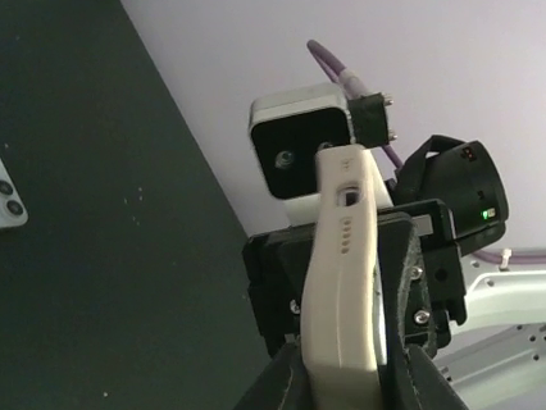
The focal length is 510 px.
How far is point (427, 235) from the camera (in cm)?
24.2
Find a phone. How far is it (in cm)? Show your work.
Pixel: (349, 306)
Edge pixels: (301, 321), (372, 319)
Span in pixels = √((372 - 301)² + (321 - 319)²) = 71 px
True span ≈ 1.1 cm
Depth = focal length × true span / span in pixels = 510 × 1.1 / 71 = 7.9 cm
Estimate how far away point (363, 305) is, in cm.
7.8
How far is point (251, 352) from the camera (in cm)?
62.2
